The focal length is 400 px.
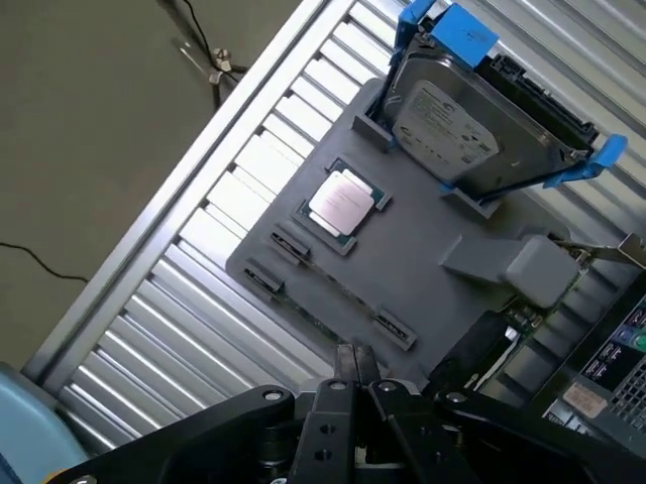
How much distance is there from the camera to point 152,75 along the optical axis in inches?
49.51

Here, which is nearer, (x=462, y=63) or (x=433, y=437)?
(x=433, y=437)

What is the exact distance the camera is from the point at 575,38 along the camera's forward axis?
1.116 feet

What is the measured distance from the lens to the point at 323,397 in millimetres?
101

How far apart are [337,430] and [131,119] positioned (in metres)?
1.403

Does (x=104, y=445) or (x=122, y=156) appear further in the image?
(x=122, y=156)

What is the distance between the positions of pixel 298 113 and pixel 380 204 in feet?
0.351

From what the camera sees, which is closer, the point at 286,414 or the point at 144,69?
the point at 286,414

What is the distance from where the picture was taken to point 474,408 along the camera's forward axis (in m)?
0.098

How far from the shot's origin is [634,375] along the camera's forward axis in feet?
0.925

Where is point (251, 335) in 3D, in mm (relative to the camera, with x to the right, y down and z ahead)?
(-62, 78, 348)

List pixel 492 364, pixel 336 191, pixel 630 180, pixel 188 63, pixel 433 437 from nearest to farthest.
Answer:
pixel 433 437, pixel 492 364, pixel 336 191, pixel 630 180, pixel 188 63

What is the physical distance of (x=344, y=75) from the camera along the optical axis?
34.2 cm

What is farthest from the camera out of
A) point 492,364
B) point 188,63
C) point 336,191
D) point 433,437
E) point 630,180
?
point 188,63

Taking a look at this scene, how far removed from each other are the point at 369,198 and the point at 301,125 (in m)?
0.089

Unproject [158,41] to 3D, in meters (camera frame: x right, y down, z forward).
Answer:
(-0.521, -0.654, 1.254)

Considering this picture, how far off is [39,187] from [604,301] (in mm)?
1523

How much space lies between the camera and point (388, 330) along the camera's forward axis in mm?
317

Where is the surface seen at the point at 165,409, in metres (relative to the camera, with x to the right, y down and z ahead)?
(-0.140, 0.146, 0.351)

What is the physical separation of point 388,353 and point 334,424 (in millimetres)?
259

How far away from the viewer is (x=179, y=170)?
0.344 meters

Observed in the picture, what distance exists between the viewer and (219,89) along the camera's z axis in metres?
0.907

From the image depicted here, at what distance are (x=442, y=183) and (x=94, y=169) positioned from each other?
1.276 metres
